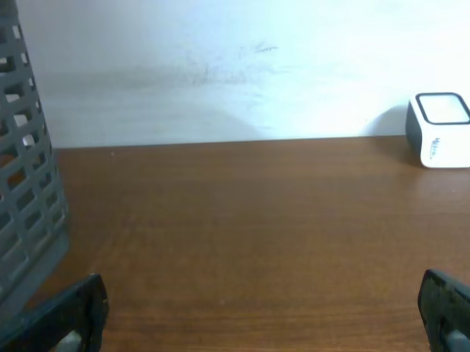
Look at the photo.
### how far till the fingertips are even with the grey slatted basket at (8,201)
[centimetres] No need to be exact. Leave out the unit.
17

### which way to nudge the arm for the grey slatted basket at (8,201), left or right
left

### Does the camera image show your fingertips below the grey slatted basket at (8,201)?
yes

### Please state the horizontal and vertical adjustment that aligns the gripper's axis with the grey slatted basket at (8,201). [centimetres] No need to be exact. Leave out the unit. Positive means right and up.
(-23, -7)

